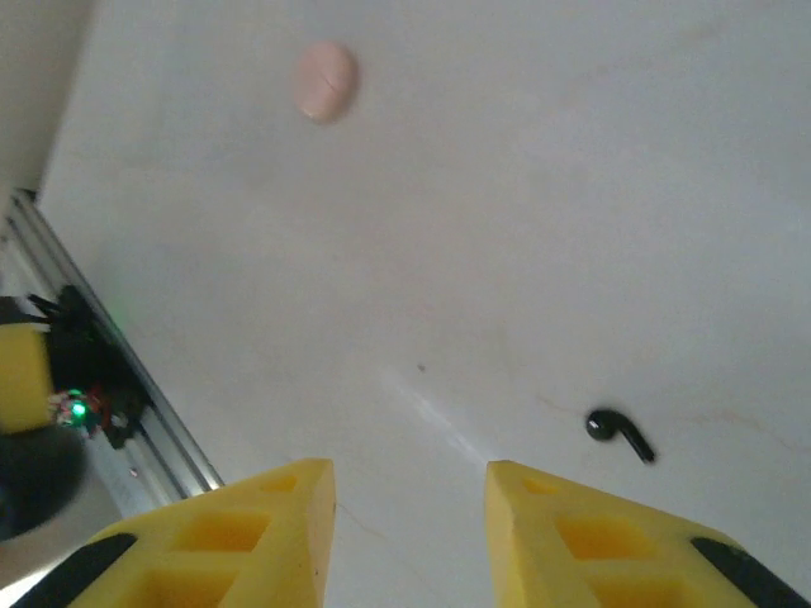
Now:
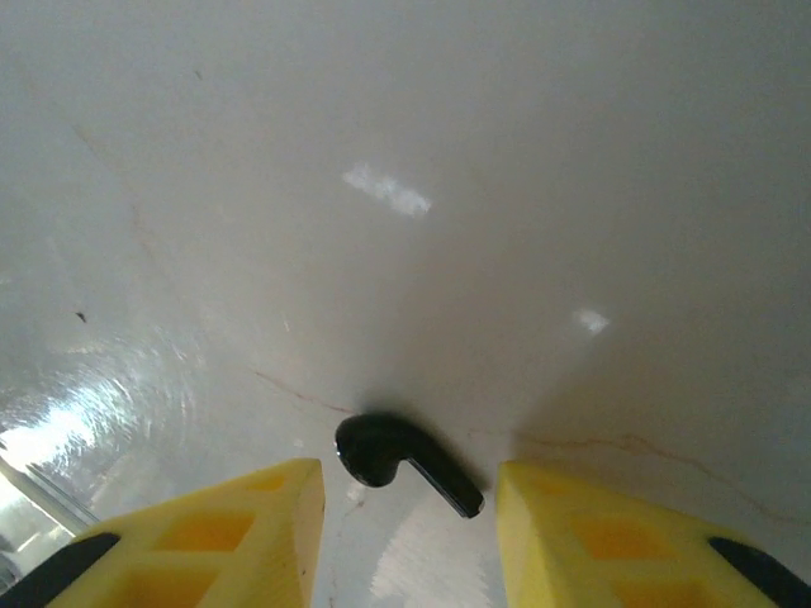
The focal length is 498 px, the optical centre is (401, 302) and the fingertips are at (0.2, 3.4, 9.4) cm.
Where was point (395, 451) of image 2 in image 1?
[616, 422]
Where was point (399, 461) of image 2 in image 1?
[617, 429]
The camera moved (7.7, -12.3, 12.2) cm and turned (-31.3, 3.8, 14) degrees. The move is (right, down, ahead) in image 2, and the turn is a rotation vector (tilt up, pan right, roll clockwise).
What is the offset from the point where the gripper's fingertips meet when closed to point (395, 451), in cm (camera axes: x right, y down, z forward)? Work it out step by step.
Match in image 1: (616, 422)
Lens distortion: small
Without the rotation = (616, 422) rotated by (31.3, -3.8, -14) degrees = (575, 91)
Parallax in y = 91 − 451 = -360 px
Pixels from centre = 91 − 302 = -211 px
Depth = (focal length × move down − pixels from centre × move ahead) / parallax = (498 × (-12.3) − (-211) × 12.2) / (-360) = (-6125.4 − (-2574.2)) / (-360) = -3551.2 / (-360) = 9.9 cm
Right of the camera = (x − centre x) × depth / focal length = (395 − 401) × 9.9 / 498 = -0.1 cm
Down from the camera = (y − centre y) × depth / focal length = (451 − 302) × 9.9 / 498 = 3.0 cm
Offset = (right, down, depth) − fingertips = (-0.1, 3.0, 9.9) − (0.2, 3.4, 9.4) = (-0.3, -0.4, 0.5) cm
Would closing now pinch that exact spot? maybe
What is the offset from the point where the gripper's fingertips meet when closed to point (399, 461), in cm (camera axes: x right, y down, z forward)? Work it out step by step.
Match in image 1: (617, 429)
Lens distortion: small
Without the rotation = (617, 429) rotated by (31.3, -3.8, -14) degrees = (577, 98)
Parallax in y = 98 − 461 = -363 px
Pixels from centre = 98 − 302 = -204 px
Depth = (focal length × move down − pixels from centre × move ahead) / parallax = (498 × (-12.3) − (-204) × 12.2) / (-363) = (-6125.4 − (-2488.8)) / (-363) = -3636.6 / (-363) = 10.0 cm
Right of the camera = (x − centre x) × depth / focal length = (399 − 401) × 10.0 / 498 = 0.0 cm
Down from the camera = (y − centre y) × depth / focal length = (461 − 302) × 10.0 / 498 = 3.2 cm
Offset = (right, down, depth) − fingertips = (0.0, 3.2, 10.0) − (0.2, 3.4, 9.4) = (-0.2, -0.2, 0.6) cm
Would closing now pinch that exact spot? maybe
